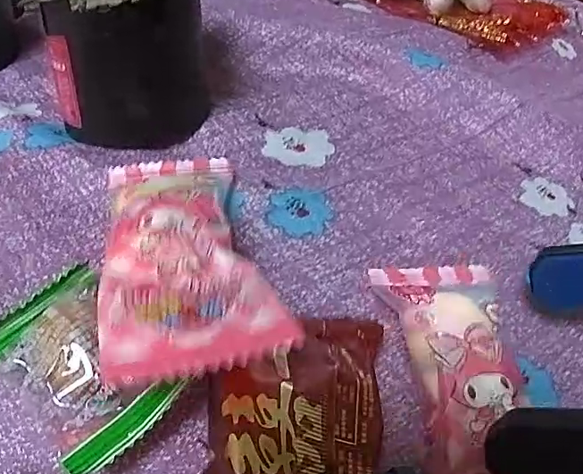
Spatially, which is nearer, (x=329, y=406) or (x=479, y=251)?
(x=329, y=406)

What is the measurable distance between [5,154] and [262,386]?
0.138 meters

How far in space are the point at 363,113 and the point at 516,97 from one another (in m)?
0.073

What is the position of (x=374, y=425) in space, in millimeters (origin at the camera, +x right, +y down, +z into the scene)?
(20, 43, 122)

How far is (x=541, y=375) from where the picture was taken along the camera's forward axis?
153 mm

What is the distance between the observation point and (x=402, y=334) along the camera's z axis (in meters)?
0.155

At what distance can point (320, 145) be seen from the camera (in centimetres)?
21.1

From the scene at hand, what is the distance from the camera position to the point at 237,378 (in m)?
0.114

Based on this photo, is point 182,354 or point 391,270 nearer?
point 182,354

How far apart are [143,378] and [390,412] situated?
0.067 meters

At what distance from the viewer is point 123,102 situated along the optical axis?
179mm

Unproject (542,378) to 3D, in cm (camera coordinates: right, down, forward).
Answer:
(7.9, 4.0, 15.3)

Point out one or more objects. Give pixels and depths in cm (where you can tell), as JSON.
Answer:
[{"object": "dark red foil packet", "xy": [287, 464], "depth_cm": 10.4}, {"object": "green-edged clear packet", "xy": [63, 361]}]

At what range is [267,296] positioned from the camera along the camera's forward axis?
130mm

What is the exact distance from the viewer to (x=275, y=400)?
0.367ft

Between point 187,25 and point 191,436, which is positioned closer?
point 191,436

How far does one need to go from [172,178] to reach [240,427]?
8.6cm

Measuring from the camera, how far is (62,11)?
0.159 meters
